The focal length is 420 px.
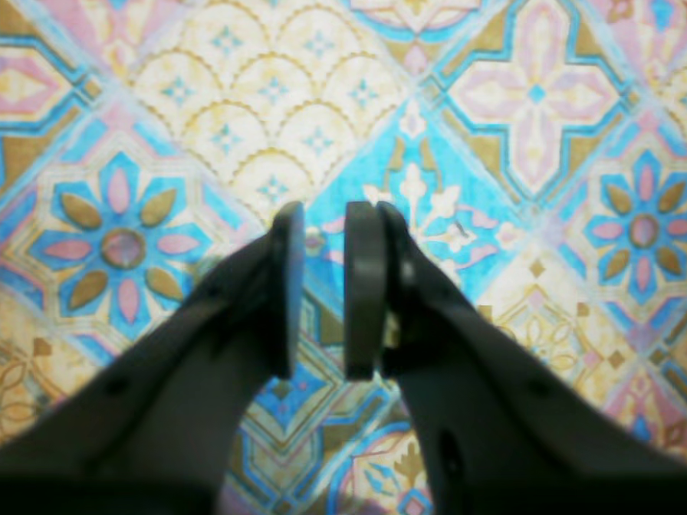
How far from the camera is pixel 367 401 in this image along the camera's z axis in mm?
193

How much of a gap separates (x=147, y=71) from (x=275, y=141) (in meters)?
0.06

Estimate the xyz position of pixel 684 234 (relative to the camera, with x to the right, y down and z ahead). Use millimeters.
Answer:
(174, -12, 212)

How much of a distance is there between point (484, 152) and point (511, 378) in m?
0.15

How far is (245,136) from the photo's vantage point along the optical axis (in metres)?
0.17

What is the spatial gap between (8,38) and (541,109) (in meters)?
0.23

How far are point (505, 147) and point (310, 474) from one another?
0.17 meters

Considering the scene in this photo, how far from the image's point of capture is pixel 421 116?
18.5cm

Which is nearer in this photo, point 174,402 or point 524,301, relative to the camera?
point 174,402

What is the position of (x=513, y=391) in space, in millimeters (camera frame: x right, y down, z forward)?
(25, 20, 61)

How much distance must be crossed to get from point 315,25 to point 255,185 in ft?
0.24

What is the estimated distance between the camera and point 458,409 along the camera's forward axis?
0.07 m

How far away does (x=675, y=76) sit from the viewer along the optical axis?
204 millimetres

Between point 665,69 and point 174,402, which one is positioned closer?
point 174,402

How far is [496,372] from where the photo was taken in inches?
2.55

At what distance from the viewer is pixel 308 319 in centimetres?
18.6

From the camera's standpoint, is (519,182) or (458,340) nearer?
(458,340)

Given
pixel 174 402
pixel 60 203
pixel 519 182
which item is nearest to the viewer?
pixel 174 402

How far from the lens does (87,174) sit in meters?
0.17

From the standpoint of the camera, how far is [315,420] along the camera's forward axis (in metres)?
0.19

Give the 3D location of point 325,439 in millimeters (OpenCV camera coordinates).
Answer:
(-8, 84, 191)

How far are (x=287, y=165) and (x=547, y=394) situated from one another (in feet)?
0.46

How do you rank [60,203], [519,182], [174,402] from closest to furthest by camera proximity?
[174,402] → [60,203] → [519,182]
